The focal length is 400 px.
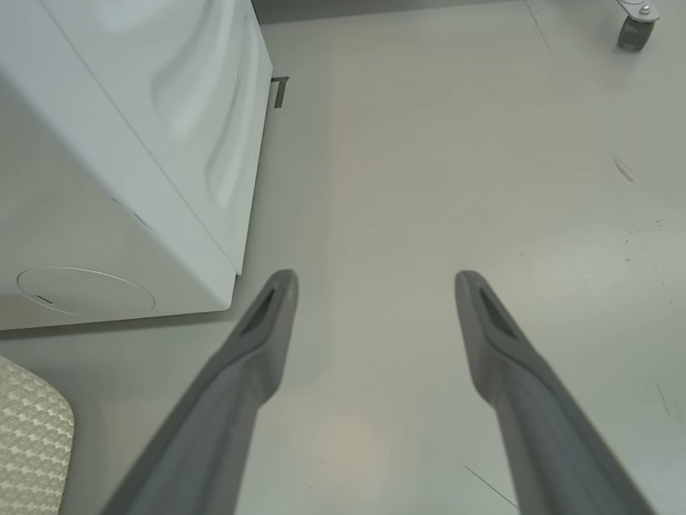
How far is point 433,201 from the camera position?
49.7cm

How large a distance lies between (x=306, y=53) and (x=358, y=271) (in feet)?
1.62

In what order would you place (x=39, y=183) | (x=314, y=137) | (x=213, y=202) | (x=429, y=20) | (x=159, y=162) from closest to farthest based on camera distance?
(x=39, y=183)
(x=159, y=162)
(x=213, y=202)
(x=314, y=137)
(x=429, y=20)

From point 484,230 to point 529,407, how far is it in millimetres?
412

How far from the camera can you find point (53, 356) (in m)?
0.45

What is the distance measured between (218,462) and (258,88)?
635 mm

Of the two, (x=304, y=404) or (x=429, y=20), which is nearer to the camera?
(x=304, y=404)

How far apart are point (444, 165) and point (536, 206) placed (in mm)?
129

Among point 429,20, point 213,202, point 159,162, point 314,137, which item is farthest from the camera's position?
point 429,20

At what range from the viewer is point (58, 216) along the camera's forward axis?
0.940 feet

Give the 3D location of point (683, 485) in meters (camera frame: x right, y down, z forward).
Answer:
(0.263, 0.176, 0.282)

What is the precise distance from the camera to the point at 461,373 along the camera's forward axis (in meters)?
0.36

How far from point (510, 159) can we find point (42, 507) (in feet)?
1.99

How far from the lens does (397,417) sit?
13.84 inches

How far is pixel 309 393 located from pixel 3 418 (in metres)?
0.24

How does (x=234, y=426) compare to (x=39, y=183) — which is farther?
(x=39, y=183)

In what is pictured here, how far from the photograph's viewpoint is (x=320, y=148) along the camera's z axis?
59.1 centimetres

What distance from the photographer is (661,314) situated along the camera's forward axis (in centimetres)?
36.5

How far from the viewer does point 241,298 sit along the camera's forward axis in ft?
1.50

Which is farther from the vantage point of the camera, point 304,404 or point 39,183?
point 304,404

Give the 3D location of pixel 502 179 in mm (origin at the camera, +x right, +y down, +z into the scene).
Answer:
(198, -98, 500)

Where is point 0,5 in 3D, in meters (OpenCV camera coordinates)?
(-0.164, -0.120, 0.194)

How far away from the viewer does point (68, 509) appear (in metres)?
0.35
